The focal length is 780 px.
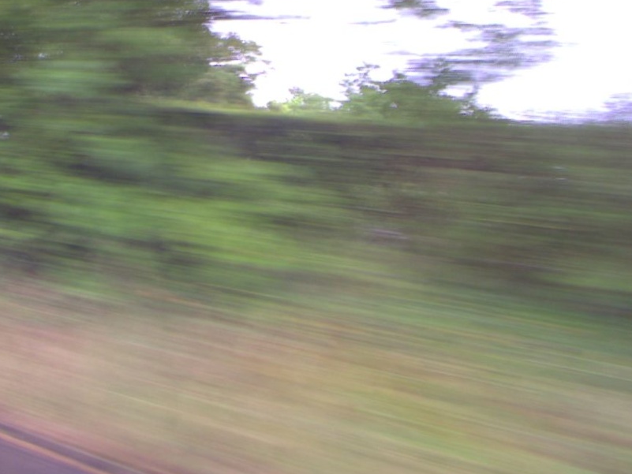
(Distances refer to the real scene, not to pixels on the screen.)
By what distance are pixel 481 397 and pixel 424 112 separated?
1.81 meters

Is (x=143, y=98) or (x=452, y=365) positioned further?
(x=143, y=98)

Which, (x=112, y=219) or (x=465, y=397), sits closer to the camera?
(x=465, y=397)

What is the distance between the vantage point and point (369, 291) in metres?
4.93

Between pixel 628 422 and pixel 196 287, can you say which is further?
pixel 196 287

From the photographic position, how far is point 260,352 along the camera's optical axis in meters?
4.71

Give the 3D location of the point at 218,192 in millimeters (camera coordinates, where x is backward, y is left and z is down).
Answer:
(-5430, 693, -296)

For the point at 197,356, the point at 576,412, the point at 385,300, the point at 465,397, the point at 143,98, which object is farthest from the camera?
the point at 143,98

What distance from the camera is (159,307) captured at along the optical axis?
17.3ft

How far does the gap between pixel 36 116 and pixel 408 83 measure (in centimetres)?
273

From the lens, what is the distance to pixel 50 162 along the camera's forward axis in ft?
18.0

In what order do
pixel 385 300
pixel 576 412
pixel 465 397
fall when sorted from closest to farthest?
pixel 576 412
pixel 465 397
pixel 385 300

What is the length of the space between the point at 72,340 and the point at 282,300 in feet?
4.78

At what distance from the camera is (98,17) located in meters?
4.85

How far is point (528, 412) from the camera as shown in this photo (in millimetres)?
4295

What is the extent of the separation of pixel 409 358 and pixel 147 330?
163cm

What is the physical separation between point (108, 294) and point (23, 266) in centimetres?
89

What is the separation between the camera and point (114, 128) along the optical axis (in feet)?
17.8

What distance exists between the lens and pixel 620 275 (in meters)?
4.61

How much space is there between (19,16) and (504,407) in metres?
4.04

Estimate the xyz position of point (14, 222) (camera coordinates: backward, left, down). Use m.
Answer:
(-6.18, 2.51, -0.11)

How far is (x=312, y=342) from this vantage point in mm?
4827

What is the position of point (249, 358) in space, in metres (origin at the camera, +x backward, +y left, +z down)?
(-4.74, 0.41, 0.71)
